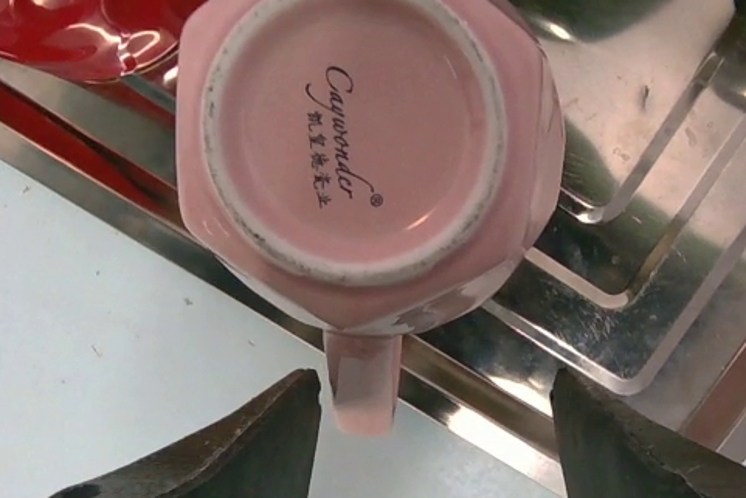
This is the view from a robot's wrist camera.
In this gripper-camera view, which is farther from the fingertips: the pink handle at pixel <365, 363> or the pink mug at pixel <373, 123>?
pink mug
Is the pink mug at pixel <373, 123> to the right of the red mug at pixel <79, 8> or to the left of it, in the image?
right
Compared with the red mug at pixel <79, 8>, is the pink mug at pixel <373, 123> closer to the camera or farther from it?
closer
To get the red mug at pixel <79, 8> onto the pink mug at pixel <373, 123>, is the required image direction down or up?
down
